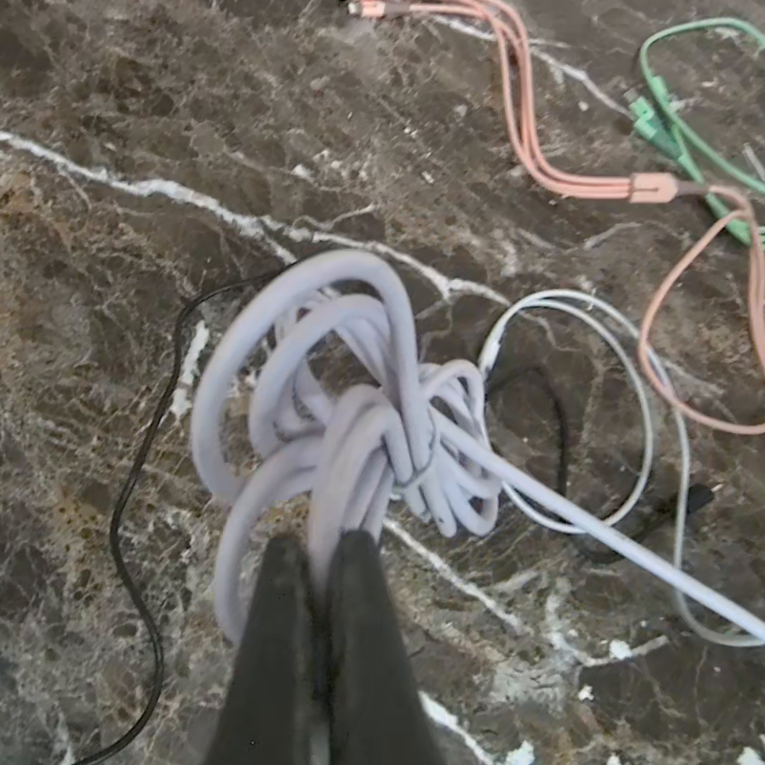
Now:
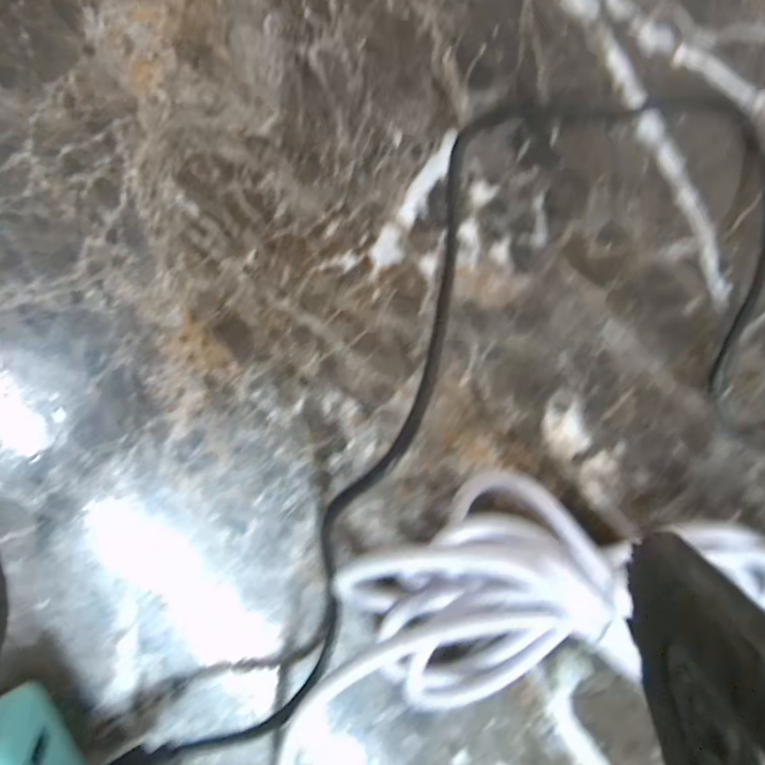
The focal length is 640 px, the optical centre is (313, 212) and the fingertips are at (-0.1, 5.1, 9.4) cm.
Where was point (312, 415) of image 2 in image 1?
[162, 529]
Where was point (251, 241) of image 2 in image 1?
[93, 430]
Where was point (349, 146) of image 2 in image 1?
[140, 351]
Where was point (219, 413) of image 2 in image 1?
[97, 553]
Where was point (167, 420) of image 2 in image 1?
[61, 572]
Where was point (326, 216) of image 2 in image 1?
[137, 397]
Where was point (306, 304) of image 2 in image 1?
[138, 457]
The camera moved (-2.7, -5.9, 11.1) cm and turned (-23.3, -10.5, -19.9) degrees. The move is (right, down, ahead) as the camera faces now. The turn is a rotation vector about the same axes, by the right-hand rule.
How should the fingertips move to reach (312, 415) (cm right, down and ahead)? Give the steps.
Match in image 1: (162, 529)
Lens distortion: small
Without the rotation = (162, 529) rotated by (23.3, 10.5, 19.9) degrees = (245, 204)
Parallax in y = 204 - 415 = -211 px
Pixels from centre = 204 - 212 = -8 px
Depth = (focal length · move down - pixels from centre · move ahead) / parallax = (640 · (-5.9) - (-8) · 11.1) / (-211) = (-3776 - (-88.8)) / (-211) = -3687.2 / (-211) = 17.5 cm
Right of the camera ≈ 0.0 cm
Down from the camera ≈ 5.2 cm
Offset = (right, down, depth) - fingertips = (0.0, 5.2, 17.5) - (-0.1, 5.1, 9.4) = (0.1, 0.1, 8.1) cm
Would the fingertips close on that exact spot? no
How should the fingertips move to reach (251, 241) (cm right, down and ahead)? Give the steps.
Match in image 1: (93, 430)
Lens distortion: small, but non-square pixels can throw off triangulation
Depth by eye ≈ 16.3 cm
Right of the camera = (x - centre x) · depth / focal length = (251 - 313) · 16.3 / 640 = -1.6 cm
Down from the camera = (y - centre y) · depth / focal length = (241 - 212) · 16.3 / 640 = 0.7 cm
Offset = (right, down, depth) - fingertips = (-1.6, 0.7, 16.3) - (-0.1, 5.1, 9.4) = (-1.5, -4.4, 6.9) cm
Would the fingertips close on that exact spot? no
